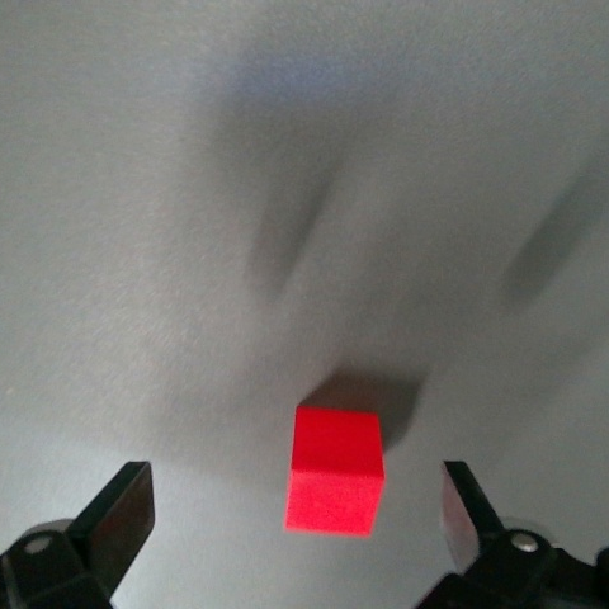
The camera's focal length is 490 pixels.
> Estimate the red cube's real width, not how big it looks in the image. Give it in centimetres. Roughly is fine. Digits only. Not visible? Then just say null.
3
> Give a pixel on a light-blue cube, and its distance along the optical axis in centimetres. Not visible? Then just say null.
null
